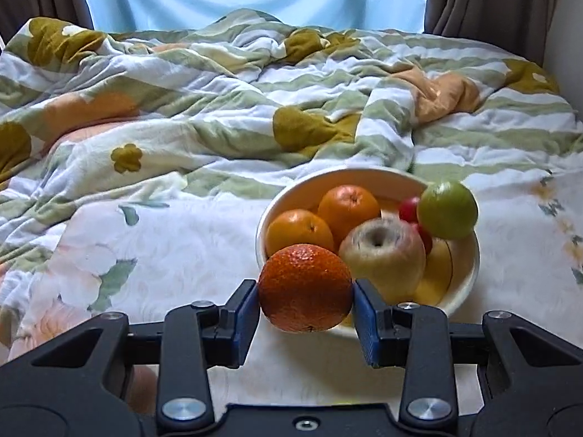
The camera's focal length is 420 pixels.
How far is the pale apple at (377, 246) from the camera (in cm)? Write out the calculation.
Real size ≈ 6.7 cm
Edge pixels: (352, 229), (422, 278)
Size in pixels = √((422 - 352)² + (278 - 229)²) = 85 px
Depth = focal length · real size / size in pixels = 420 · 6.7 / 85 = 33.1 cm
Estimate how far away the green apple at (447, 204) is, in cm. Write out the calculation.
Real size ≈ 5.0 cm
Edge pixels: (447, 181), (447, 239)
Size in pixels = 239 - 181 = 58 px
Depth = focal length · real size / size in pixels = 420 · 5.0 / 58 = 36.2 cm
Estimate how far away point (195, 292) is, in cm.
35.3
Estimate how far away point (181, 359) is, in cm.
7.7
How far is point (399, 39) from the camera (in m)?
1.189
